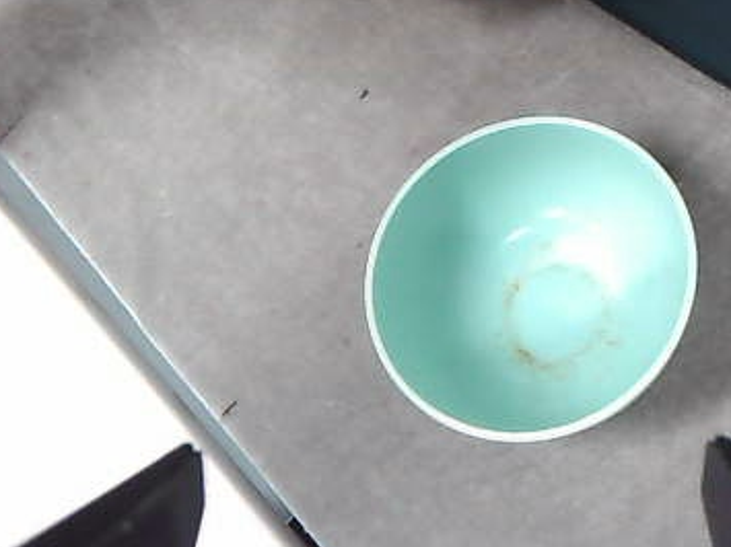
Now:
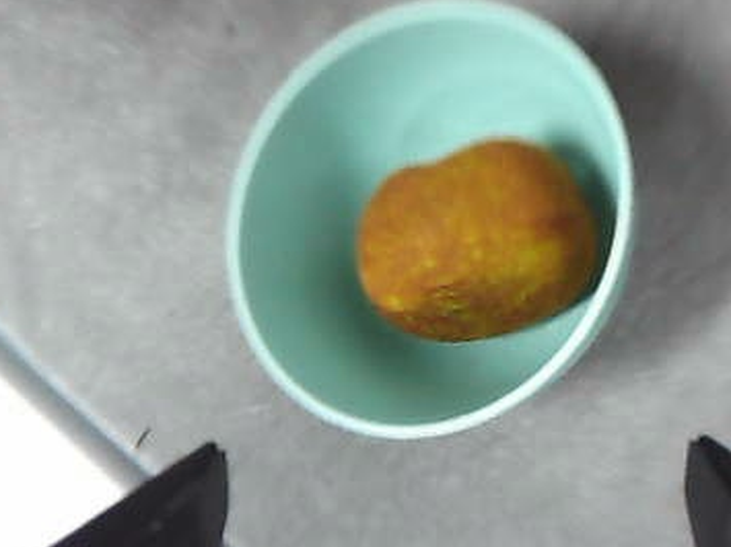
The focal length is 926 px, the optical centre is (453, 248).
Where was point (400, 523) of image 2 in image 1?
[438, 516]
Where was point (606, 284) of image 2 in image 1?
[659, 356]
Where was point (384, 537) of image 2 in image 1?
[422, 525]
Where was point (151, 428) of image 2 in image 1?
[237, 402]
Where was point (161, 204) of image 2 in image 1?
[279, 221]
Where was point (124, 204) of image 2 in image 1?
[246, 214]
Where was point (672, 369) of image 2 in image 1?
[679, 437]
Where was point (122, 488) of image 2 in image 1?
[202, 446]
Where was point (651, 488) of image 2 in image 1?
[646, 525]
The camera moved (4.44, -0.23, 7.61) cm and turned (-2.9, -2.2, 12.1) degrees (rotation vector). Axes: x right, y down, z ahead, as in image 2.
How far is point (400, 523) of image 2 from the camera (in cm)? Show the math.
Same point in image 1: (438, 516)
Lens distortion: small
Corrected for the turn = (438, 516) rotated by (2.9, 2.2, -12.1) degrees = (524, 460)
Disparity in x = 524 - 400 = 124 px
Pixels from centre = 524 - 453 = 71 px
Depth = (focal length * move right - pixels from centre * move ahead) / disparity = (926 * 4.44 - 71 * 7.61) / 124 = (4111.44 - 540.31) / 124 = 3571.13 / 124 = 28.8 cm
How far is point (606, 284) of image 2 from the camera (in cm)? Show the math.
Same point in image 1: (659, 356)
Lens distortion: small
Corrected for the turn = (659, 356) rotated by (2.9, 2.2, -12.1) degrees = (709, 260)
Disparity in x = 709 - 606 = 103 px
Pixels from centre = 709 - 453 = 256 px
Depth = (focal length * move right - pixels from centre * move ahead) / disparity = (926 * 4.44 - 256 * 7.61) / 103 = (4111.44 - 1948.16) / 103 = 2163.28 / 103 = 21.0 cm
